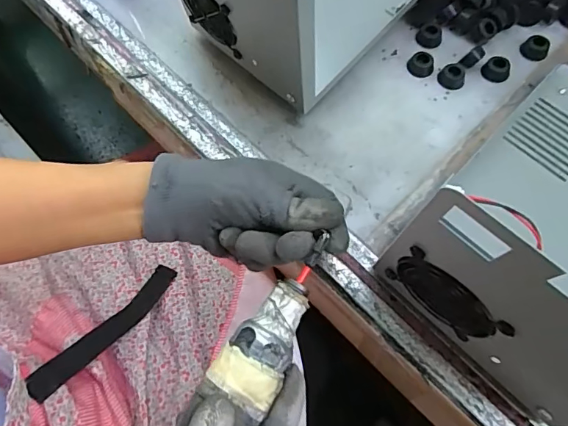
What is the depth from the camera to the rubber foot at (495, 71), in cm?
43.2
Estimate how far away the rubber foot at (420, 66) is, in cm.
43.7
